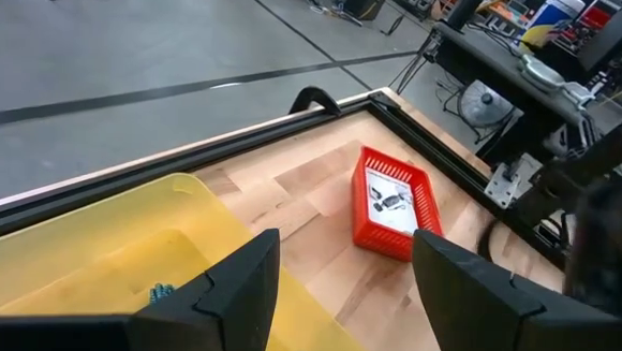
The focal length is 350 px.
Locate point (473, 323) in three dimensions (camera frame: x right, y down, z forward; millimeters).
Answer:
(34, 31, 71)

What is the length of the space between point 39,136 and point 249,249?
1747 millimetres

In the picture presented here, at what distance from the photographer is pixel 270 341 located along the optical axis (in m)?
0.314

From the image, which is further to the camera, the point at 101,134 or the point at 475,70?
the point at 101,134

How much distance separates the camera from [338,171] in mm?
540

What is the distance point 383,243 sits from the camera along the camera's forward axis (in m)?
0.425

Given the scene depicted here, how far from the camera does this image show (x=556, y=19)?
1.151 meters

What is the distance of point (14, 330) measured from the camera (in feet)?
0.114

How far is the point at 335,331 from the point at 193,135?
1.681 meters

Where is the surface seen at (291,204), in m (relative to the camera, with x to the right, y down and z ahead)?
(-0.025, 0.037, 0.445)

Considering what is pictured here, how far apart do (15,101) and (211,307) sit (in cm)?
195.5

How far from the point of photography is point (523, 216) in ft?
2.006

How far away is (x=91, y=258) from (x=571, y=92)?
119.3cm

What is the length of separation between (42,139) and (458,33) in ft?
5.299

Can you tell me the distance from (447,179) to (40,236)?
62.7 cm

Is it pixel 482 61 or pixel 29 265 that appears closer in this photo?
pixel 29 265

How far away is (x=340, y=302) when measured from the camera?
0.375 metres

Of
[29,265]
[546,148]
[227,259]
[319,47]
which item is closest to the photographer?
[227,259]

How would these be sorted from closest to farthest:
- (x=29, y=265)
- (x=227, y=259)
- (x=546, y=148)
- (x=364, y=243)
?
(x=227, y=259) → (x=29, y=265) → (x=364, y=243) → (x=546, y=148)

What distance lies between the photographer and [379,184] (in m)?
0.490

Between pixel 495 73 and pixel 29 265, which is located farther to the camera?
pixel 495 73

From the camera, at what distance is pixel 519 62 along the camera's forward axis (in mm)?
1048

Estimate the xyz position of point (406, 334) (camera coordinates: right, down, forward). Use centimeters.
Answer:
(10.7, 17.8, 38.0)
